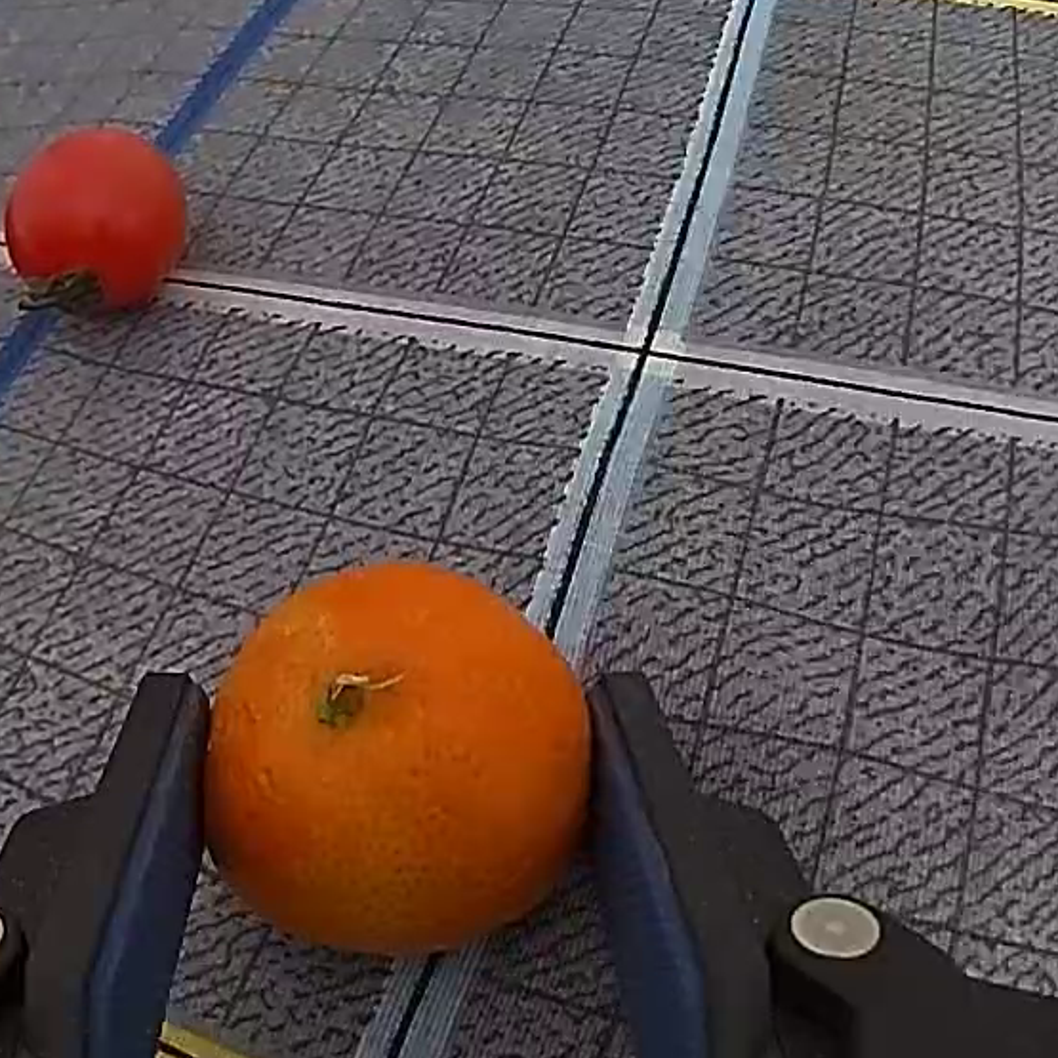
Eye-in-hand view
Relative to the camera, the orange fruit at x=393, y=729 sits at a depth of 4in.
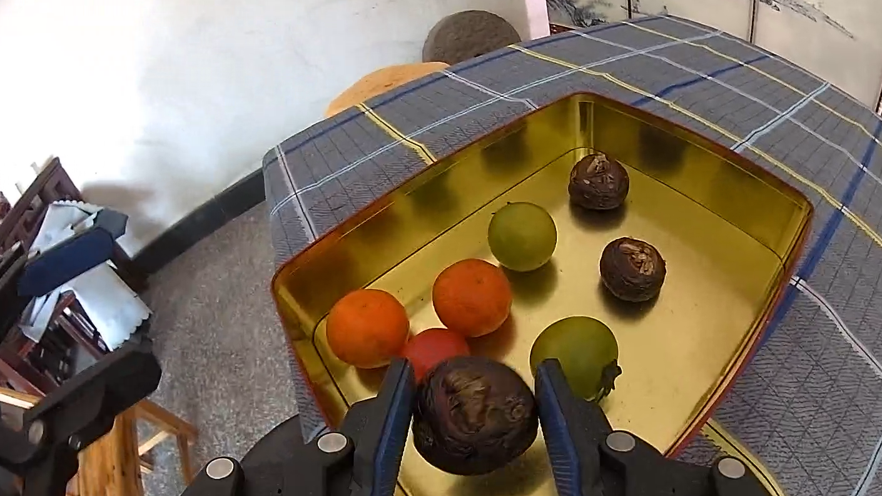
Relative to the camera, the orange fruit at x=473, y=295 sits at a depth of 7in.
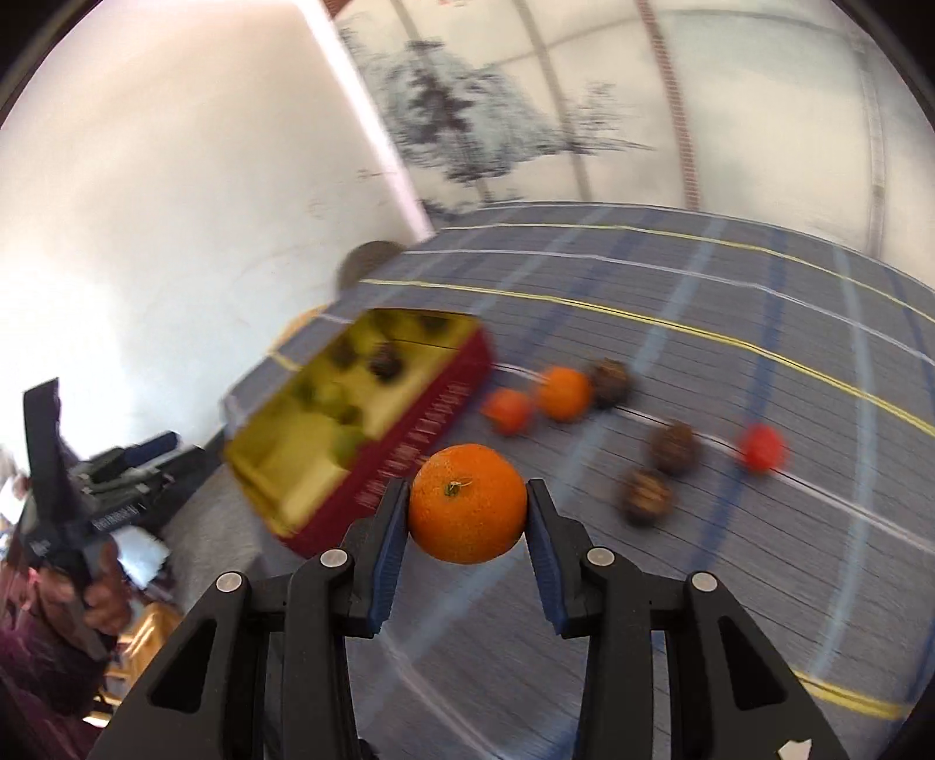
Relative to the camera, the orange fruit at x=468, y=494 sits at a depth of 4in.
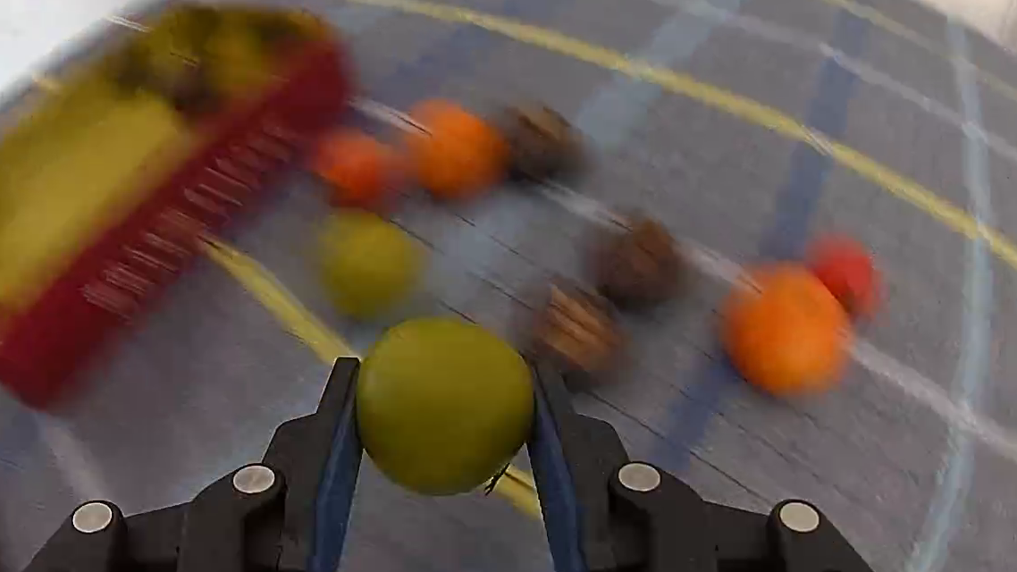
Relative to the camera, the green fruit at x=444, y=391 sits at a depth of 4in.
